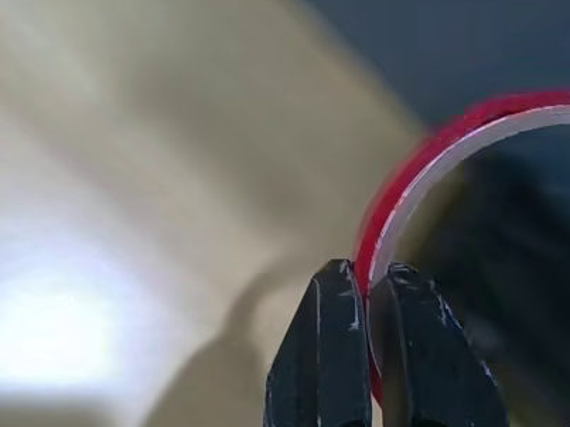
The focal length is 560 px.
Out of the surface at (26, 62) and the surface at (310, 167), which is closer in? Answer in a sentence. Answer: In the comparison between the surface at (26, 62) and the surface at (310, 167), the closer to the camera is the surface at (26, 62).
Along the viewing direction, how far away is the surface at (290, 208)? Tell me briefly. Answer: The depth at the surface at (290, 208) is 22.2 cm.
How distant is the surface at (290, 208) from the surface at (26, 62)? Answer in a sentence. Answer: Measured in 3D, the distance from the surface at (26, 62) to the surface at (290, 208) is 10.5 cm.
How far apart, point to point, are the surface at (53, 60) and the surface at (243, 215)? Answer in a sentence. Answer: A straight line from the surface at (53, 60) to the surface at (243, 215) would be 8.5 cm long.
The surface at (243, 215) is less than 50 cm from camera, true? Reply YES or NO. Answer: YES.
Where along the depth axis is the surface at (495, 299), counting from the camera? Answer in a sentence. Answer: The range from the camera to the surface at (495, 299) is 21.0 cm.
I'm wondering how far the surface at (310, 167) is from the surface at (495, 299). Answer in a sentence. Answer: The real-world distance between the surface at (495, 299) and the surface at (310, 167) is approximately 9.1 cm.
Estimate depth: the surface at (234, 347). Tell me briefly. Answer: The depth at the surface at (234, 347) is 19.4 cm.
